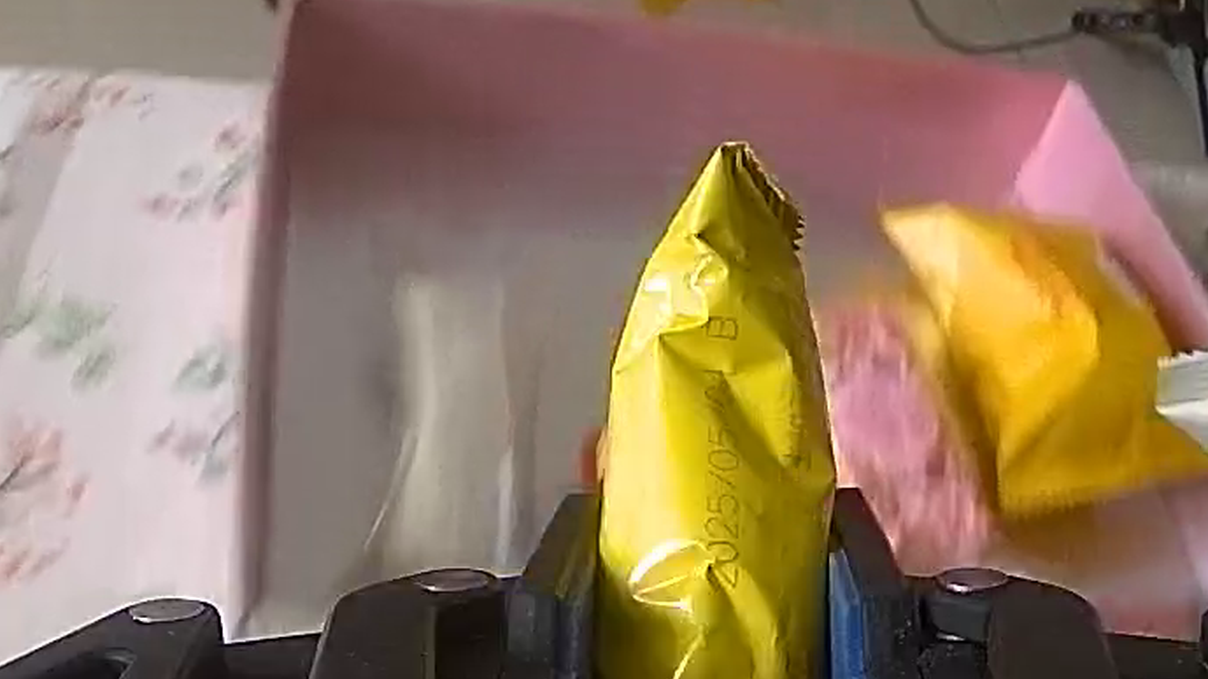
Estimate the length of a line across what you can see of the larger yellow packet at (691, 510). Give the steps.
True size ≈ 2.1 cm
Edge pixels: (604, 506), (827, 517)
Size in pixels = √((827 - 604)² + (517 - 506)²) = 223 px
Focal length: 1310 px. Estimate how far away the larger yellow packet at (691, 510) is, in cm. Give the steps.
Depth = focal length · true size / size in pixels = 1310 · 2.1 / 223 = 12.3 cm
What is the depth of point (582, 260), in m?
0.357
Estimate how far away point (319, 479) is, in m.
0.282
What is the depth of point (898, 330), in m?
0.331
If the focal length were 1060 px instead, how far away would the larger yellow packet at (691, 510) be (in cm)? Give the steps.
Depth = focal length · true size / size in pixels = 1060 · 2.1 / 223 = 10.0 cm
